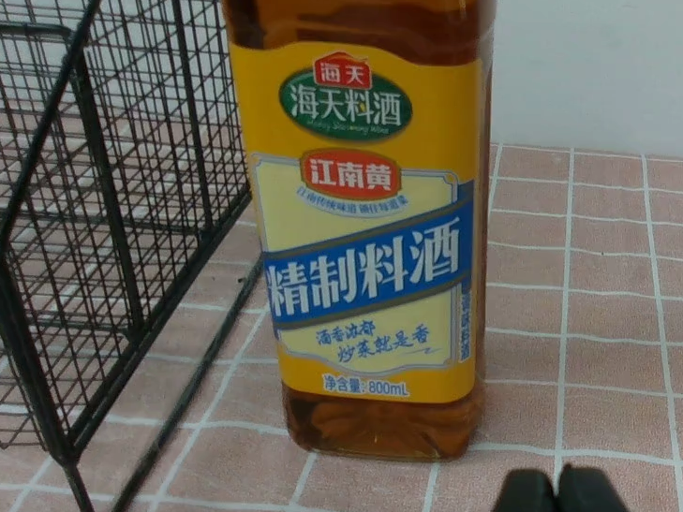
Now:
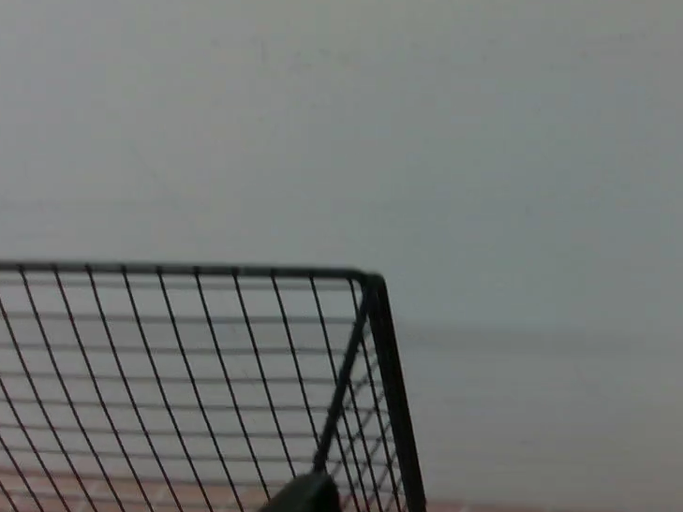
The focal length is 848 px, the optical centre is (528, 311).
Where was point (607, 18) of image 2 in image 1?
out of view
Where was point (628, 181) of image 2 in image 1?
out of view
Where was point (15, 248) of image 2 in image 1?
out of view
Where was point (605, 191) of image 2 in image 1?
out of view
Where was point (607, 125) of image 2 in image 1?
out of view
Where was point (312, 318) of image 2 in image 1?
out of view
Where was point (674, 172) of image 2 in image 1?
out of view
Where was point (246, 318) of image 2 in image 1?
out of view
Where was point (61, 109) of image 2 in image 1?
out of view
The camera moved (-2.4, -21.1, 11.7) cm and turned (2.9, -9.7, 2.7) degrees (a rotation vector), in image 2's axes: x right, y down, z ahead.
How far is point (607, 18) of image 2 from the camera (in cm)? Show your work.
Same point in image 1: out of view, so can't triangulate
Depth ~ 34.8 cm
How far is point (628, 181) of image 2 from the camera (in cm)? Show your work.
Same point in image 1: out of view, so can't triangulate
Depth ~ 38.4 cm
